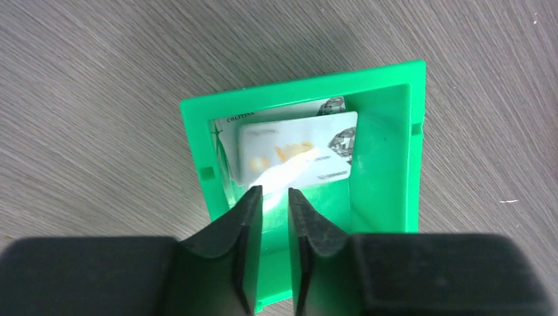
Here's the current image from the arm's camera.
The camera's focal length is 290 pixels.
Sliding the whitish credit card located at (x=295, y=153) over to the green tray located at (x=368, y=202) would move it in the image in this vertical direction: down.
Horizontal centring requires the green tray located at (x=368, y=202) to move toward the left.
